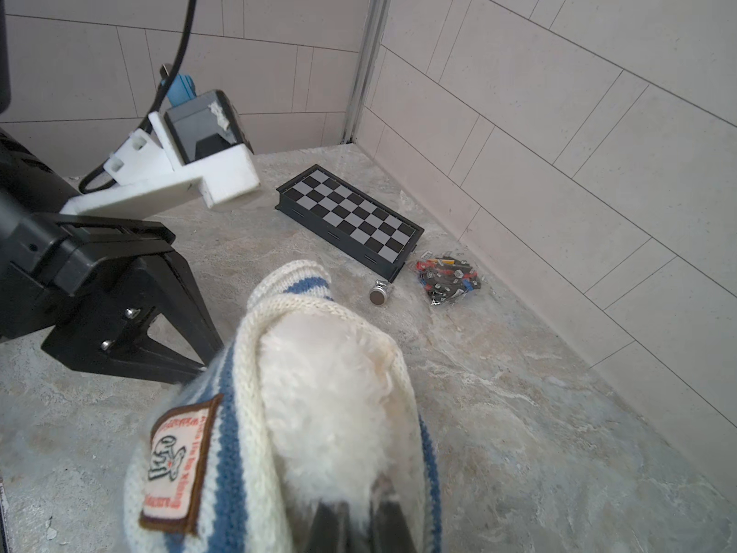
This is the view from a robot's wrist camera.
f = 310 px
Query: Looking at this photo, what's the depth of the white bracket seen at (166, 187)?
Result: 14.9 centimeters
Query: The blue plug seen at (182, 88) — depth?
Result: 15.7 centimeters
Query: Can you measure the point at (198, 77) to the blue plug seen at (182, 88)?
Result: 52.6 centimeters
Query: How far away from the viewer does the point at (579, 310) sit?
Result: 57.0 centimeters
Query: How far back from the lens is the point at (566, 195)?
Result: 54.4 centimeters
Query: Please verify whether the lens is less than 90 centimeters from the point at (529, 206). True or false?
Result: True
